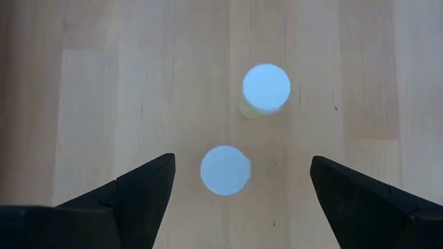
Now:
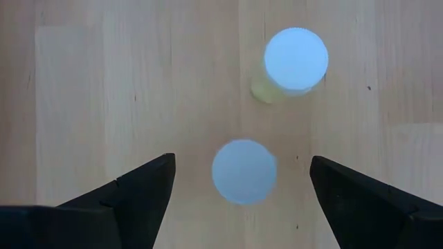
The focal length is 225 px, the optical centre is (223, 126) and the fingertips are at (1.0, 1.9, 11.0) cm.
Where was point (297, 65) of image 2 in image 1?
[267, 92]
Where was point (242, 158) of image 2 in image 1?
[223, 160]
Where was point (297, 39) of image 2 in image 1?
[267, 73]
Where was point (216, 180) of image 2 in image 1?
[204, 177]
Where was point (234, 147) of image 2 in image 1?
[217, 152]
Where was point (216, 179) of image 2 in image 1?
[204, 177]
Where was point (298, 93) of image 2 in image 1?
[266, 112]
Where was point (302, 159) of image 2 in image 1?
[279, 164]
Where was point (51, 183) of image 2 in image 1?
[65, 185]
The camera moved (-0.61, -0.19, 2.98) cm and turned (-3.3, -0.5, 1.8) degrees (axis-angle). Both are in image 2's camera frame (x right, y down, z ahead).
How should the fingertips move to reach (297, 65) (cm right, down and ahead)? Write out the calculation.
Match in image 1: (267, 92)
Lens distortion: small
Corrected for the turn = (267, 92) rotated by (3.3, 0.5, -1.8) degrees = (268, 77)
Shift in x = 268 - 297 = -29 px
Pixels from centre = 268 - 223 = 45 px
Depth = (focal length * move right - pixels from centre * move ahead) / shift = (225 * (-0.61) - 45 * 2.98) / (-29) = (-137.25 - 134.1) / (-29) = -271.35 / (-29) = 9.4 cm
Right of the camera = (x - centre x) * depth / focal length = (297 - 223) * 9.4 / 225 = 3.1 cm
Down from the camera = (y - centre y) * depth / focal length = (65 - 126) * 9.4 / 225 = -2.5 cm
From the fingertips = (right, down, depth) - fingertips = (3.1, -2.5, 9.4) - (1.0, 1.9, 11.0) = (2.1, -4.4, -1.6) cm
Would the fingertips close on that exact spot? no
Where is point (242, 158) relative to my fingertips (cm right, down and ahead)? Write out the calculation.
Match in image 1: (223, 160)
Lens distortion: small
Corrected for the turn = (223, 160) rotated by (3.3, 0.5, -1.8) degrees = (226, 147)
Shift in x = 226 - 242 = -16 px
Pixels from centre = 226 - 223 = 3 px
Depth = (focal length * move right - pixels from centre * move ahead) / shift = (225 * (-0.61) - 3 * 2.98) / (-16) = (-137.25 - 8.94) / (-16) = -146.19 / (-16) = 9.1 cm
Right of the camera = (x - centre x) * depth / focal length = (242 - 223) * 9.1 / 225 = 0.8 cm
Down from the camera = (y - centre y) * depth / focal length = (158 - 126) * 9.1 / 225 = 1.3 cm
From the fingertips = (right, down, depth) - fingertips = (0.8, 1.3, 9.1) - (1.0, 1.9, 11.0) = (-0.2, -0.6, -1.9) cm
Would the fingertips close on that exact spot? maybe
